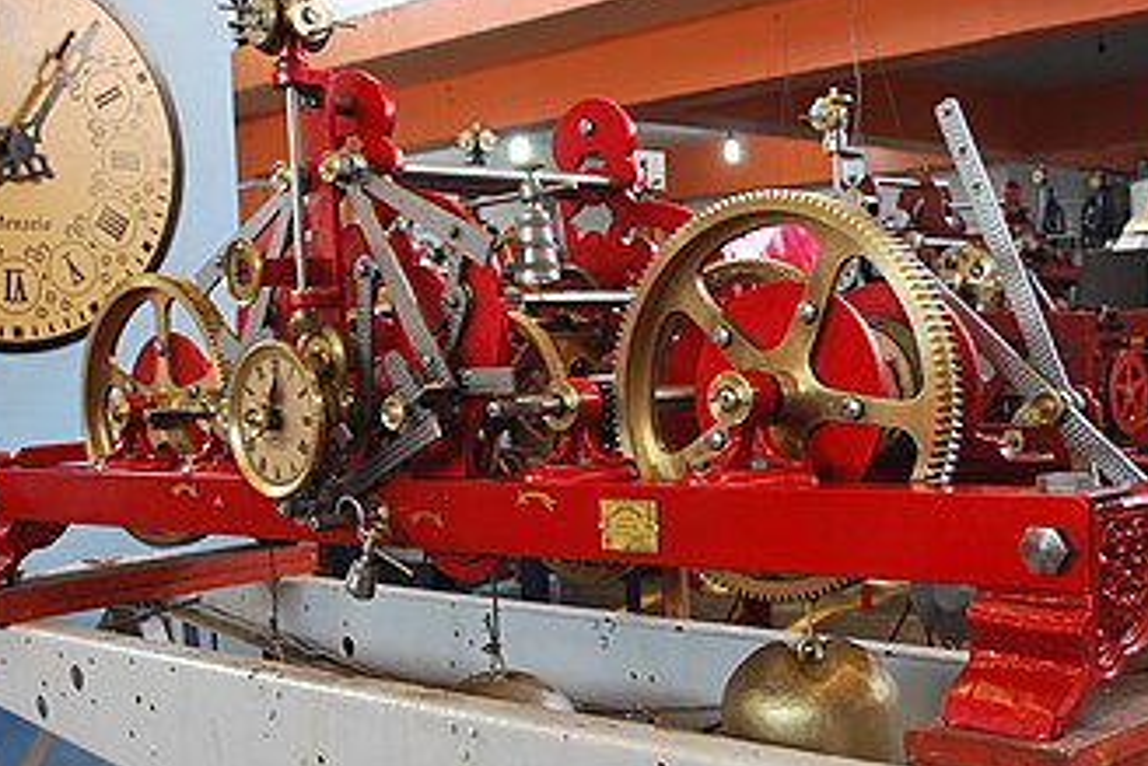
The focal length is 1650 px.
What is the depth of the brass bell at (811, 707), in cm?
197.1
